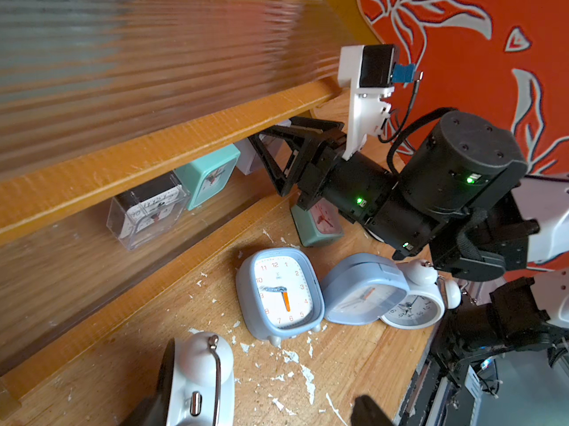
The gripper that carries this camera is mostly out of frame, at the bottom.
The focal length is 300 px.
distance left right from fingers to the teal clock located at (317, 222)? Answer: right 3.5 inches
Would a 7 inches advance of the TCP along its approach vector fall short of the teal clock located at (317, 222)? Answer: yes
